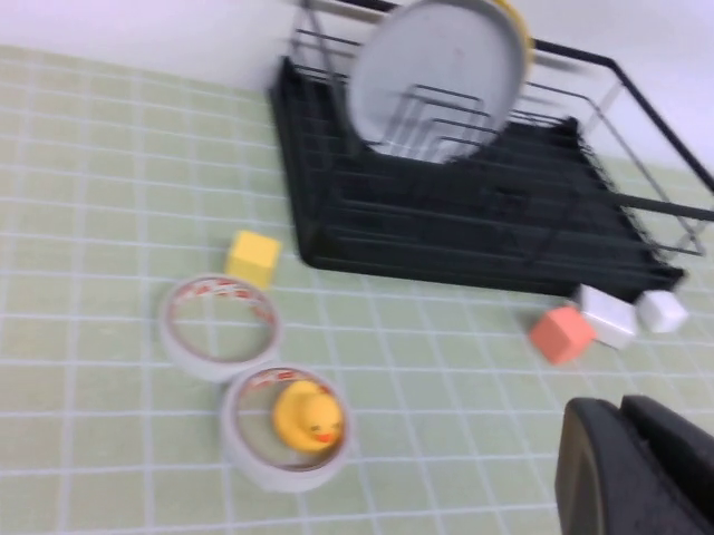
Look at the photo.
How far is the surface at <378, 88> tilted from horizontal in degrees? 84
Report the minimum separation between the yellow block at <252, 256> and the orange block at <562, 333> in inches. 10
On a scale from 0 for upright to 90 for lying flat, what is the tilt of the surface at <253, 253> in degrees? 87
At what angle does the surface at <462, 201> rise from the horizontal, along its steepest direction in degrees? 2
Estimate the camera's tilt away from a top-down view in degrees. 50
